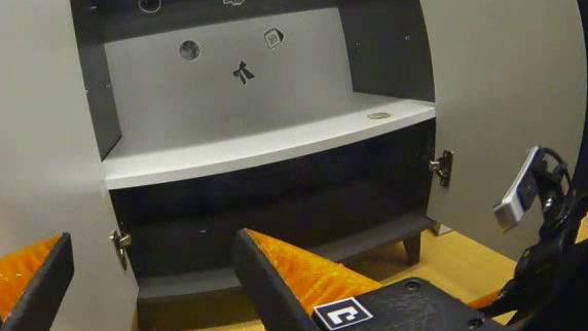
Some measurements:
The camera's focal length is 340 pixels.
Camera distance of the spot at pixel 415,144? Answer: approx. 0.515 m
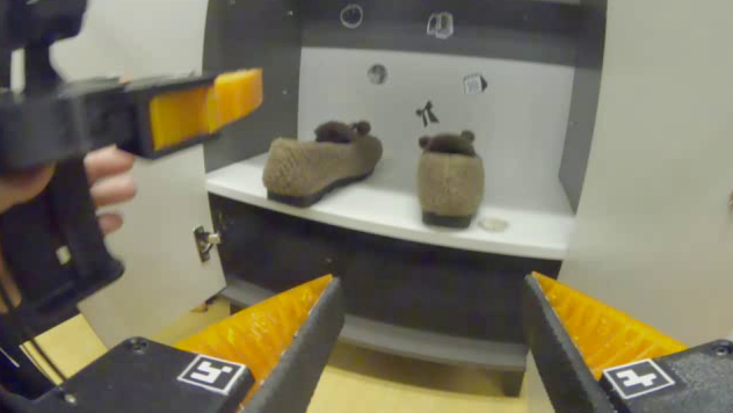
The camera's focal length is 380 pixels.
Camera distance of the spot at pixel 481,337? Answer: approx. 0.440 m
